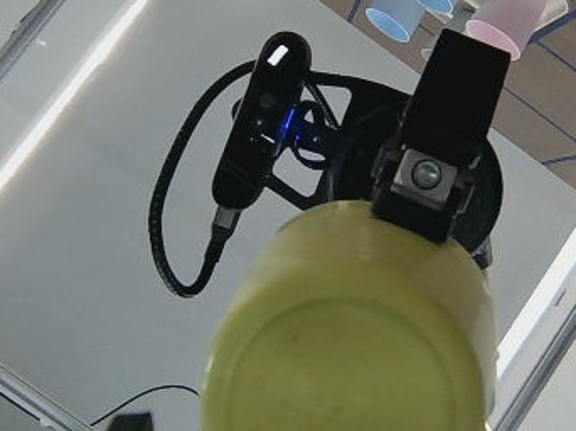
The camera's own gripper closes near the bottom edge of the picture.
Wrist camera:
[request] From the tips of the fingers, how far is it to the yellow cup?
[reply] 2 centimeters.
